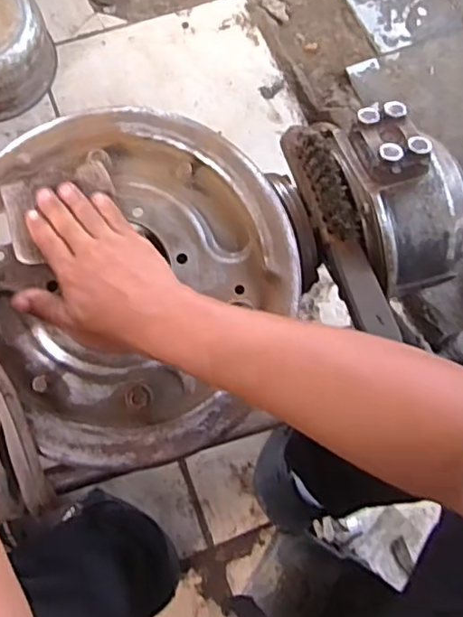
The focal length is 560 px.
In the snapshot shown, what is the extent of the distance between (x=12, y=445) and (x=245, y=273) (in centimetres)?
23.2

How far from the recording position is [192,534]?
798 mm

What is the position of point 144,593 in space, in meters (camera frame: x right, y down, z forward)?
(-0.092, 0.268, 0.605)

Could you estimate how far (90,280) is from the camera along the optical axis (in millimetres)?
417

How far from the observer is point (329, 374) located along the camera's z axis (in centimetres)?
38.3

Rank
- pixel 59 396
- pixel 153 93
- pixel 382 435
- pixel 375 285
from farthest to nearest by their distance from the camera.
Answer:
pixel 153 93 → pixel 375 285 → pixel 59 396 → pixel 382 435

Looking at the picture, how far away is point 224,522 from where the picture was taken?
808 millimetres

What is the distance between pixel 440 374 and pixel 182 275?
21.0 centimetres

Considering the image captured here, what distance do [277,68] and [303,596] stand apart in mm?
752

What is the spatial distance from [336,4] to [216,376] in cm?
86.0

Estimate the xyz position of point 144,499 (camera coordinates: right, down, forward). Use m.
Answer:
(-0.121, 0.239, 0.785)

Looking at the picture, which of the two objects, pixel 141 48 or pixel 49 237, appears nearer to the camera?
pixel 49 237

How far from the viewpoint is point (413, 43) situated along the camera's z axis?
978 millimetres

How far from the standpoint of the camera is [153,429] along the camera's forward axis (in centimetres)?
45.7

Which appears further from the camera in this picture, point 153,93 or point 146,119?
point 153,93

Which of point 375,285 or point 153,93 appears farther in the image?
point 153,93

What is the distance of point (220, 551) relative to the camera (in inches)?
31.66

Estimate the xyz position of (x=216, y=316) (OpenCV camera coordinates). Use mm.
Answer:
(-13, 2, 401)

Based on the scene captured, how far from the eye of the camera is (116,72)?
2.845ft

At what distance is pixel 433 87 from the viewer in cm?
96.5

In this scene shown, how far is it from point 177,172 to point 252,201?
7.2 centimetres

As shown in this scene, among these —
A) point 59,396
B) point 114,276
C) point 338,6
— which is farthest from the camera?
point 338,6

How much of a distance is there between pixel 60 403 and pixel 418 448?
0.257 meters
